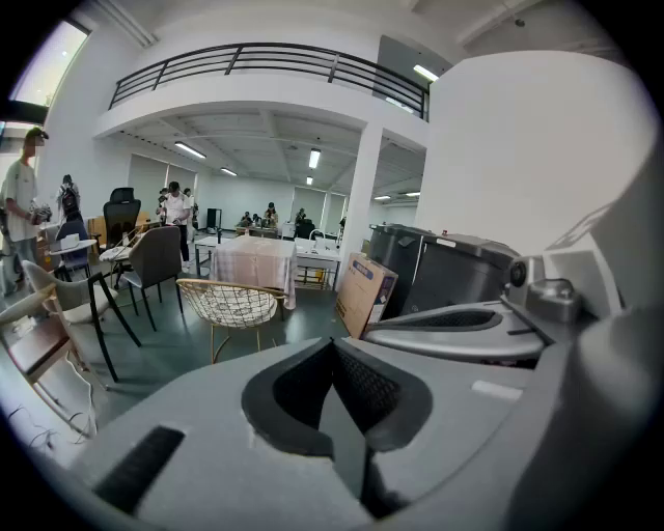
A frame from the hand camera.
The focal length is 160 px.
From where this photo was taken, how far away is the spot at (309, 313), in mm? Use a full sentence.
The range from the camera to the spot at (309, 313) is 1620 mm.
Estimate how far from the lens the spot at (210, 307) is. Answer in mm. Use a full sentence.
The spot at (210, 307) lies at roughly 646 mm from the camera.
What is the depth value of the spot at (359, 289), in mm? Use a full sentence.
Looking through the camera, the spot at (359, 289) is about 1372 mm away.
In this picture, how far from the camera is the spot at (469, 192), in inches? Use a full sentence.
The spot at (469, 192) is at a depth of 48.4 in.
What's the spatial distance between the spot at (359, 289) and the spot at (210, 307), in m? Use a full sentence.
The 3D distance between the spot at (359, 289) and the spot at (210, 307) comes to 1.118 m.
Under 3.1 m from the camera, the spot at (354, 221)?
Yes.
